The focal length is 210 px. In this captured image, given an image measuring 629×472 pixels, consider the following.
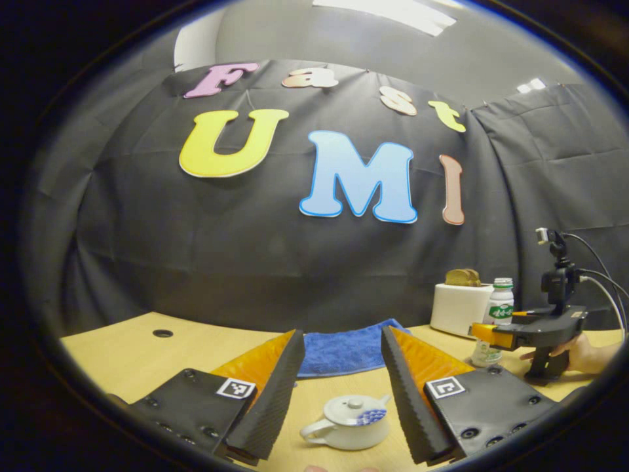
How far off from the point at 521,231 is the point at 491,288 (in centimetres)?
51.8

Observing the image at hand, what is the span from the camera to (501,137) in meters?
0.671

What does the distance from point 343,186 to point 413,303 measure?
1.542ft

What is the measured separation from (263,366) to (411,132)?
3.012ft

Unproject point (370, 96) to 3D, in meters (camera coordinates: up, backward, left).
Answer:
(0.700, -0.712, -0.215)

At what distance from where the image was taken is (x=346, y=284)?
1.875 feet

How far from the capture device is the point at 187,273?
52.0cm

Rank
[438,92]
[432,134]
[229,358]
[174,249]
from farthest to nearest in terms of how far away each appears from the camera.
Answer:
[438,92] → [432,134] → [174,249] → [229,358]

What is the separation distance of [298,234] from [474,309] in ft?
1.749

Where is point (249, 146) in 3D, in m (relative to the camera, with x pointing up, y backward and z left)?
(0.306, -0.570, 0.207)

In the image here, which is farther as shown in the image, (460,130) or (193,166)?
(460,130)

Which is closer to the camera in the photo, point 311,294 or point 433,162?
point 311,294

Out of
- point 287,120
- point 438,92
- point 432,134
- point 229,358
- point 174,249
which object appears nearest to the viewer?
point 229,358

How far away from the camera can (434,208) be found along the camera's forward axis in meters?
0.640

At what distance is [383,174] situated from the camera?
62.0 centimetres

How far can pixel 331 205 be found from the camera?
584mm

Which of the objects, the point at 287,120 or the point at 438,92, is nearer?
the point at 287,120

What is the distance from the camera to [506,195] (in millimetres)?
658

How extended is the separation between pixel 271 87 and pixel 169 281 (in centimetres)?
88.0

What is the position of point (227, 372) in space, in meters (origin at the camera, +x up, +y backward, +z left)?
(-0.074, -0.076, 0.047)

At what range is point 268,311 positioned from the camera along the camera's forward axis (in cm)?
54.7

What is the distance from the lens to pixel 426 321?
0.592 metres

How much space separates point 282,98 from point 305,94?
0.321 ft
